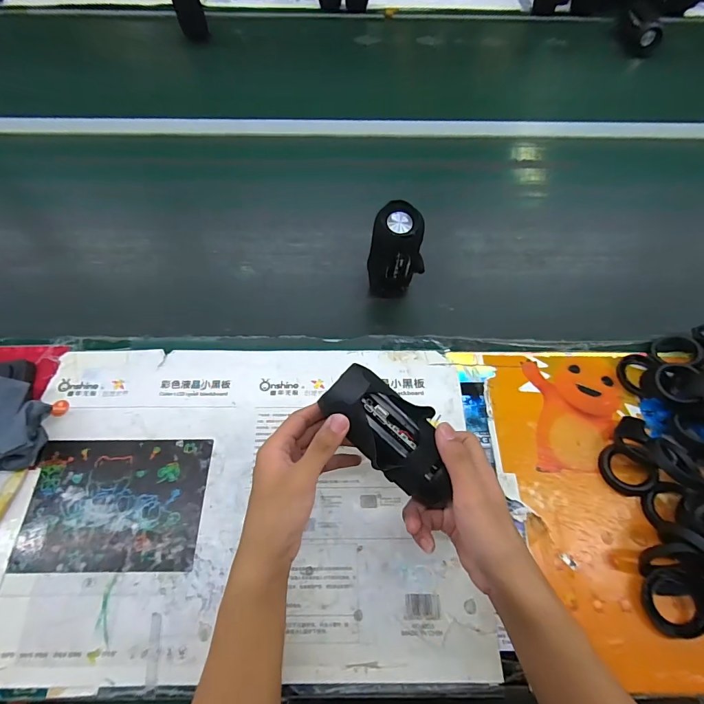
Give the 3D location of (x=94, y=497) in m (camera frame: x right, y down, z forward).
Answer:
(-0.305, 0.172, 0.459)

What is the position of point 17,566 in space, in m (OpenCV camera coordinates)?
(-0.365, 0.234, 0.423)

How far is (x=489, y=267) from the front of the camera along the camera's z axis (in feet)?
2.262

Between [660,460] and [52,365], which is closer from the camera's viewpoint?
[660,460]

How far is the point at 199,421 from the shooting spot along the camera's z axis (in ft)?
1.642

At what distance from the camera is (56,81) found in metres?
1.281

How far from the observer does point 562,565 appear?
42.7 centimetres

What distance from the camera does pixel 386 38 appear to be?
1135 millimetres

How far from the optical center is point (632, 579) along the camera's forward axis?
422mm

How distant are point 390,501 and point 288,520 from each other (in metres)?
0.166

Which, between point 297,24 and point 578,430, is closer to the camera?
point 578,430

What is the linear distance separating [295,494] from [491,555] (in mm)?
170

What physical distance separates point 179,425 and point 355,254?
1.250ft

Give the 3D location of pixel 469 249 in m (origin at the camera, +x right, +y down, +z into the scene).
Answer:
(0.208, -0.181, 0.689)

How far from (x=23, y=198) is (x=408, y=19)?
1218 millimetres

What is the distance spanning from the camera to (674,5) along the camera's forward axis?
113.9cm

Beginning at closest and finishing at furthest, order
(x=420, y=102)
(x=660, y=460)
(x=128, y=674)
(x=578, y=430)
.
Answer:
(x=128, y=674), (x=660, y=460), (x=578, y=430), (x=420, y=102)

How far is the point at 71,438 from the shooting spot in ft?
1.611

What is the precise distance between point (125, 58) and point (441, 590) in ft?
5.759

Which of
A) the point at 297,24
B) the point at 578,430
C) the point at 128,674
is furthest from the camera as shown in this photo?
the point at 297,24

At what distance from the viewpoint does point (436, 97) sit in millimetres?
1224

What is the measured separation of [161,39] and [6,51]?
1.456 ft

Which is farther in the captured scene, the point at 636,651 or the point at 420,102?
the point at 420,102
